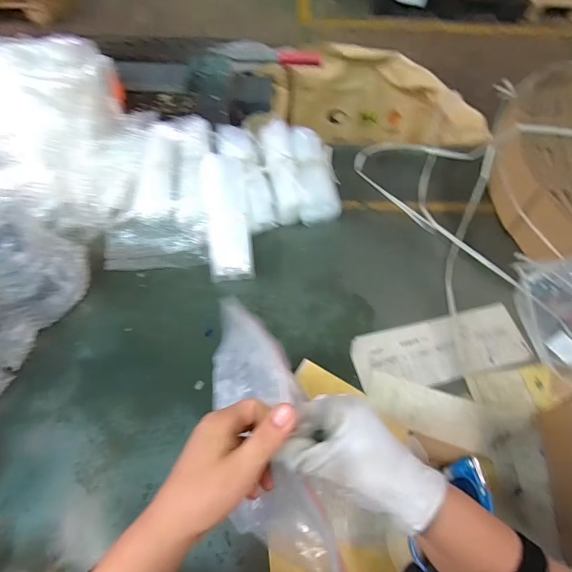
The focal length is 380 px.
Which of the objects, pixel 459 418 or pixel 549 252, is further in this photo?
pixel 549 252

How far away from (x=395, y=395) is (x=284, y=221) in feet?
1.264

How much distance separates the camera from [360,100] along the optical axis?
1.276m

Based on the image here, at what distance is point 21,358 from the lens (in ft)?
2.018

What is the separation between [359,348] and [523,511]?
30.7 centimetres

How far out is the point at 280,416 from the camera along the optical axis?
0.281m

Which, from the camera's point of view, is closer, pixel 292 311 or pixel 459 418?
pixel 459 418

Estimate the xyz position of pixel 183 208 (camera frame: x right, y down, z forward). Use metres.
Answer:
(-0.198, -0.150, 0.738)

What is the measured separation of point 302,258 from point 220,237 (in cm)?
16.2

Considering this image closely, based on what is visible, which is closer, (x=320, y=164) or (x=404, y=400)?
(x=404, y=400)

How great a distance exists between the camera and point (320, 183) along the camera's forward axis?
0.759 metres

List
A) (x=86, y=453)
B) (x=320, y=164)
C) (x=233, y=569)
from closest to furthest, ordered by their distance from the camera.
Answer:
(x=233, y=569) → (x=86, y=453) → (x=320, y=164)

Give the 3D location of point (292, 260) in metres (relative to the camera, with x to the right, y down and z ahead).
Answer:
(0.012, -0.049, 0.734)

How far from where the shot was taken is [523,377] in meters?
0.615

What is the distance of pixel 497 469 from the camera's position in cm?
54.0

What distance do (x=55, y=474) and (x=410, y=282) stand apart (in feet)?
2.047

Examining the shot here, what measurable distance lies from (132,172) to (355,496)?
2.270 feet

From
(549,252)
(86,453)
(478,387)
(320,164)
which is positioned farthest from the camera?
(320,164)

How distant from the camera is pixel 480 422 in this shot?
579 millimetres

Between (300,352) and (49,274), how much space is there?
41.7cm

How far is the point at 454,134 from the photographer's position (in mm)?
1109

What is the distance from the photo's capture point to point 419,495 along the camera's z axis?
27.2cm

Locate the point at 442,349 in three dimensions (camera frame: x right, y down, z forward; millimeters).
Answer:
(263, 107, 642)
